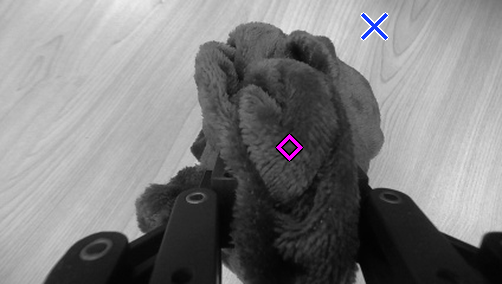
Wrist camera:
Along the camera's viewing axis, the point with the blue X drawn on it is 22.2 cm out.
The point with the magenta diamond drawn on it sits 7.0 cm from the camera.
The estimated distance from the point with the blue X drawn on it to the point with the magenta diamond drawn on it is 20.7 cm.
